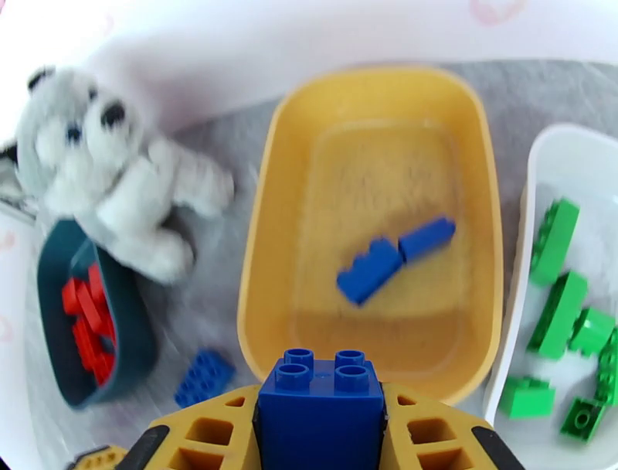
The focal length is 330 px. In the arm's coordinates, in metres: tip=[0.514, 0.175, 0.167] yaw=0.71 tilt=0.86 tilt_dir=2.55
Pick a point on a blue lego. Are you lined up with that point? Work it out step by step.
Blue lego: pixel (320, 398)
Where the gripper would land if lowered vertically: (324, 399)
Offset right in the image ≈ 0.005 m
Offset up in the image ≈ 0.004 m
Image right, in the arm's axes = (cos(yaw), sin(yaw)) = (cos(0.71), sin(0.71)) = (0.758, 0.652)
Image up, in the arm's axes = (-sin(yaw), cos(yaw)) = (-0.652, 0.758)
Move = offset right × image right + offset up × image up = 0.005 × (0.758, 0.652) + 0.004 × (-0.652, 0.758) = (0.001, 0.006) m
Target = tip + move = (0.514, 0.175) + (0.001, 0.006) = (0.515, 0.181) m
Distance to move = √(0.001² + 0.006²) = 0.006 m
Lined up (within 0.02 m)? 0.006 < 0.02, so yes
